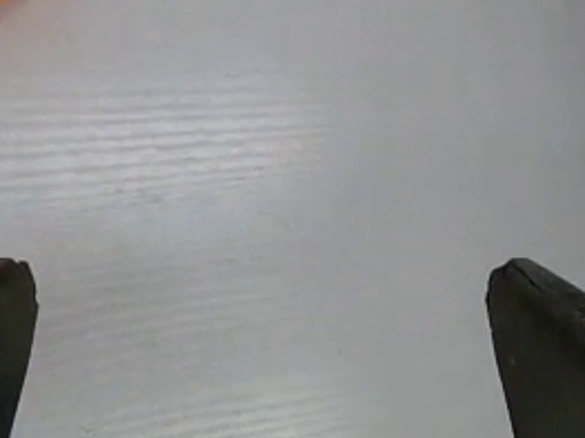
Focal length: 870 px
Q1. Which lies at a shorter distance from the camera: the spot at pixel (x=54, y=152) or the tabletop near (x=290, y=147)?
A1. the spot at pixel (x=54, y=152)

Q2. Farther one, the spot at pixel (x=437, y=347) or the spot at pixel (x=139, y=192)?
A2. the spot at pixel (x=437, y=347)

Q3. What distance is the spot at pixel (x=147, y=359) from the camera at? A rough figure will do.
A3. 29 cm

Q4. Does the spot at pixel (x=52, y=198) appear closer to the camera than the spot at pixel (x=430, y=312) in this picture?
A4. yes

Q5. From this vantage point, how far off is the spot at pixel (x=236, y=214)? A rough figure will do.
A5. 31 cm

